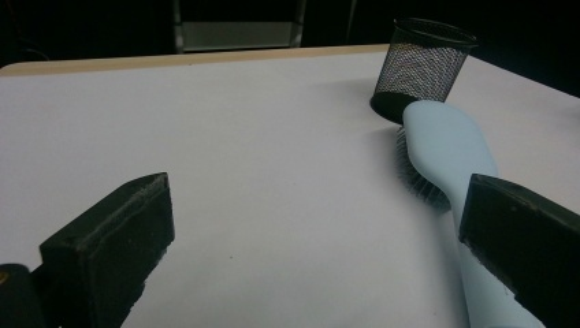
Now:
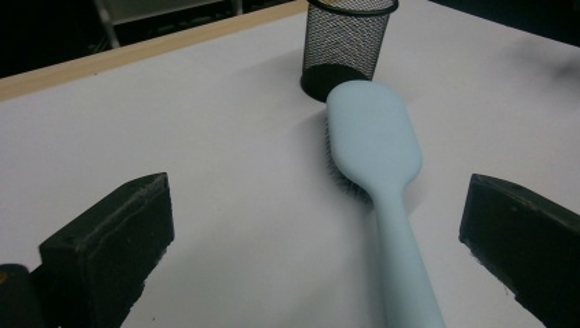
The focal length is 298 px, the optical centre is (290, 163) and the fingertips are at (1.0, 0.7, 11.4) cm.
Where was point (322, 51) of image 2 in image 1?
[395, 81]
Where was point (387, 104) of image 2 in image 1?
[463, 124]
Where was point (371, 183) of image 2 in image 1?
[448, 183]
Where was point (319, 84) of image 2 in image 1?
[390, 105]
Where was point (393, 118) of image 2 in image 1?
[469, 135]
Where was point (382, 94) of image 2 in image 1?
[457, 115]
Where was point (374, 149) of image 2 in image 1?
[452, 155]
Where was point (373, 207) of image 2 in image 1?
[449, 207]
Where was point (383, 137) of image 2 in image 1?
[461, 147]
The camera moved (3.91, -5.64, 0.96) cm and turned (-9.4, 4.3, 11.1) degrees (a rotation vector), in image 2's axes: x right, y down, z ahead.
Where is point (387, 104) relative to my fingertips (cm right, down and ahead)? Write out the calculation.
Same point in image 1: (463, 124)
Lens distortion: small
Without the rotation = (463, 124) rotated by (9.4, -4.3, -11.1) degrees = (426, 44)
Shift in y = 44 - 104 = -60 px
Pixels from centre = 44 - 163 = -119 px
Depth = (focal length * move down - pixels from centre * move ahead) / shift = (298 * (-5.64) - (-119) * 0.96) / (-60) = (-1680.72 - (-114.24)) / (-60) = -1566.48 / (-60) = 26.1 cm
Right of the camera = (x - centre x) * depth / focal length = (387 - 290) * 26.1 / 298 = 8.5 cm
Down from the camera = (y - centre y) * depth / focal length = (104 - 163) * 26.1 / 298 = -5.2 cm
From the fingertips = (right, down, depth) - fingertips = (8.5, -5.2, 26.1) - (1.0, 0.7, 11.4) = (7.5, -5.9, 14.7) cm
Between the fingers? no
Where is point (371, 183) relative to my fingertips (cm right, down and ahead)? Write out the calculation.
Same point in image 1: (448, 183)
Lens distortion: small
Without the rotation = (448, 183) rotated by (9.4, -4.3, -11.1) degrees = (418, 106)
Shift in y = 106 - 183 = -77 px
Pixels from centre = 106 - 163 = -57 px
Depth = (focal length * move down - pixels from centre * move ahead) / shift = (298 * (-5.64) - (-57) * 0.96) / (-77) = (-1680.72 - (-54.72)) / (-77) = -1626 / (-77) = 21.1 cm
Right of the camera = (x - centre x) * depth / focal length = (371 - 290) * 21.1 / 298 = 5.7 cm
Down from the camera = (y - centre y) * depth / focal length = (183 - 163) * 21.1 / 298 = 1.4 cm
From the fingertips = (right, down, depth) - fingertips = (5.7, 1.4, 21.1) - (1.0, 0.7, 11.4) = (4.7, 0.7, 9.7) cm
Between the fingers? no
